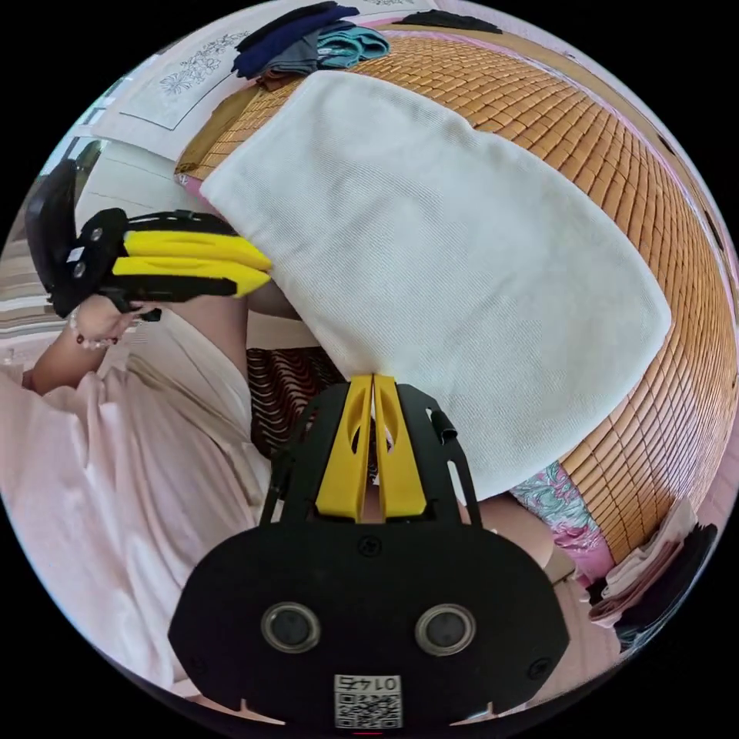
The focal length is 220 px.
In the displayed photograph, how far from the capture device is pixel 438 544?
0.143 ft

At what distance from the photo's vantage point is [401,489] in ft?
0.210

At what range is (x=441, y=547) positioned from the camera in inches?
1.69

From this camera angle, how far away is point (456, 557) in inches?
1.58

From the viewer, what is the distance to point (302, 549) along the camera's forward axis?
4.3 centimetres

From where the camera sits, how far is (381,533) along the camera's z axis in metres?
0.047

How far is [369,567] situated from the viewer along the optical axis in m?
0.039
